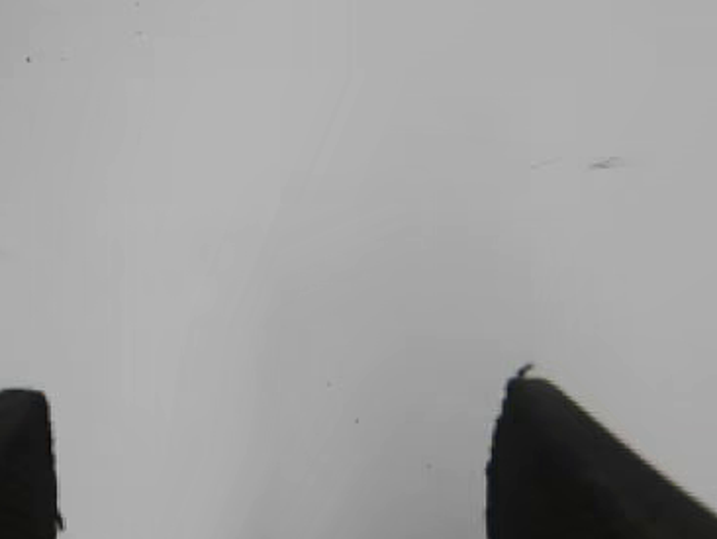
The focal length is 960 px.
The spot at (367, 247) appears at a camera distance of 34 centimeters.
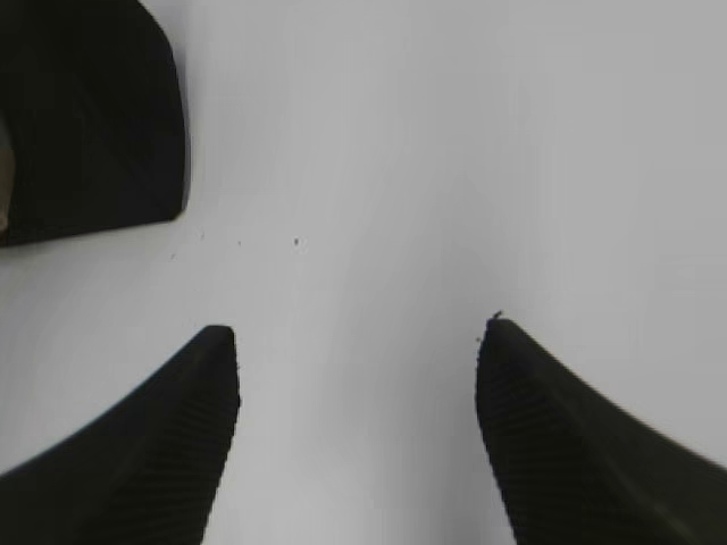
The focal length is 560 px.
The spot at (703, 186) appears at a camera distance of 40 centimeters.
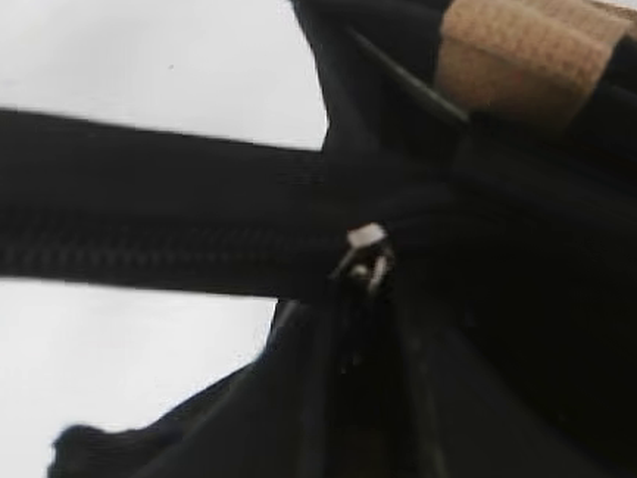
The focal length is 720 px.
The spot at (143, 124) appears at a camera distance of 31 centimeters.
